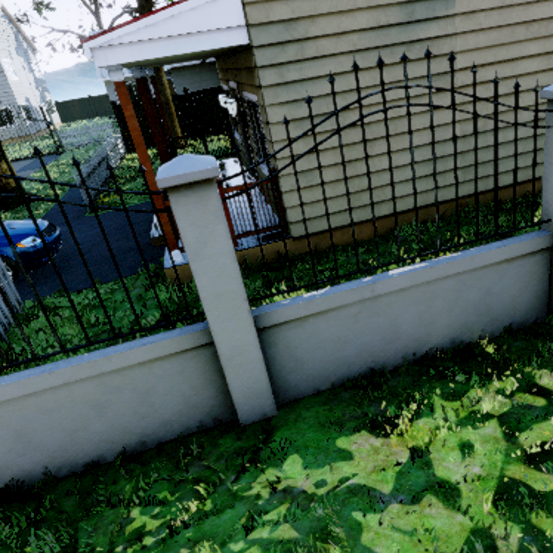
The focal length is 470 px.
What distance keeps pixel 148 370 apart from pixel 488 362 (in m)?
3.09

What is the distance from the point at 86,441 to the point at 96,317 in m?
3.30

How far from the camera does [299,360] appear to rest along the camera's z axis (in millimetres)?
4376

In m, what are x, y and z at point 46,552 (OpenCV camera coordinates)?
(-1.64, 2.01, 3.68)

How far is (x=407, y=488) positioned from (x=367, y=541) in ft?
1.62

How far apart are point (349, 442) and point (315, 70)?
5.10 metres

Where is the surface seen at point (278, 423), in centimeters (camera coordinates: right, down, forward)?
(4, 133, 429)

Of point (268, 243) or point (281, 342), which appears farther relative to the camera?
point (268, 243)

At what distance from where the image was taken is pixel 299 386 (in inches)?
177

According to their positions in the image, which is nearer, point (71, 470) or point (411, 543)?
point (411, 543)

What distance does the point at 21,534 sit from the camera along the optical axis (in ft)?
13.0

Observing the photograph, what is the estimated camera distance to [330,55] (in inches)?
261

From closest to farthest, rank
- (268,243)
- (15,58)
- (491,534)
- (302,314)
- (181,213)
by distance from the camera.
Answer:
(491,534), (181,213), (302,314), (268,243), (15,58)

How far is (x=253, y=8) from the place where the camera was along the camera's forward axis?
6261 millimetres

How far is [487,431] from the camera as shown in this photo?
11.9 ft

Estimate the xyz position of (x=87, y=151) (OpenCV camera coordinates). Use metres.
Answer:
(-9.91, -6.71, 27.19)

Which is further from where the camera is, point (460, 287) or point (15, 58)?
point (15, 58)

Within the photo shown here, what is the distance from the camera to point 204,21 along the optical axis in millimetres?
6256

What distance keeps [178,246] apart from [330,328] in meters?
3.86

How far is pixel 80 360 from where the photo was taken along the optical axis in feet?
13.3

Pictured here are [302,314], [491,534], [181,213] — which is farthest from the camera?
[302,314]

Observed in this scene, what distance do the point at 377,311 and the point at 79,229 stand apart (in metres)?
9.92

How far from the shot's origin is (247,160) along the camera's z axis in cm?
1170
